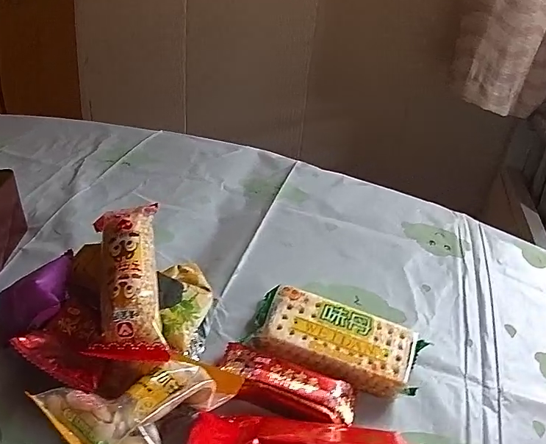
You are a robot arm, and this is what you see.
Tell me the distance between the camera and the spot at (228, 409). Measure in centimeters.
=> 22.3 centimeters
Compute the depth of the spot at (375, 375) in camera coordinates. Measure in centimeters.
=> 23.5 centimeters
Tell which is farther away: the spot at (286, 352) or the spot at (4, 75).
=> The spot at (4, 75)
